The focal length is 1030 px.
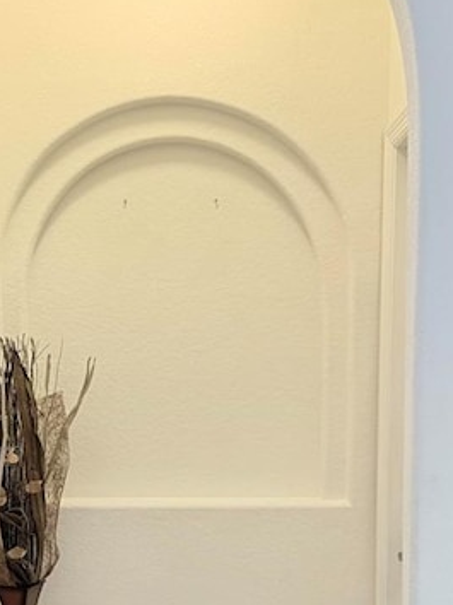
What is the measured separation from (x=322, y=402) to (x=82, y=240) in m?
0.81

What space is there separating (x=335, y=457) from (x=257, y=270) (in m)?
0.57

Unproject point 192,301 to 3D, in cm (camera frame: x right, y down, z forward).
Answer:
(-10, 0, 293)

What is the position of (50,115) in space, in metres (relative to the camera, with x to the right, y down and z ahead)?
(-0.48, -0.50, 2.85)

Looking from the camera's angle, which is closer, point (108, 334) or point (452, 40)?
point (452, 40)

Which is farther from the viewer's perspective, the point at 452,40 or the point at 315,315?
the point at 315,315

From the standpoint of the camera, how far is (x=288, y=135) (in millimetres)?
2878

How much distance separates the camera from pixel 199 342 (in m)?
2.92

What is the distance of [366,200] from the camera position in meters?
2.88

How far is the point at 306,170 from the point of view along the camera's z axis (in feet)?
9.57

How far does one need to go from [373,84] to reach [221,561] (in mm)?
1363

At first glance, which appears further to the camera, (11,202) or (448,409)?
(11,202)

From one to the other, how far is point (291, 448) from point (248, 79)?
102cm

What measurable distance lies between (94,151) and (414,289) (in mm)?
1334

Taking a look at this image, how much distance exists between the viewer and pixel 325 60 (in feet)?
9.48

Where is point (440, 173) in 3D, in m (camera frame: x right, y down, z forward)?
(0.36, -0.21, 1.82)

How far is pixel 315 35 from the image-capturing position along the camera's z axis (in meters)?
2.89

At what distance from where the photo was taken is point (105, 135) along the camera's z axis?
291 centimetres

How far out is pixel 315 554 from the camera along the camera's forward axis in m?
2.82

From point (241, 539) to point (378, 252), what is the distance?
0.88m

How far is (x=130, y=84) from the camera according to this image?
9.41ft
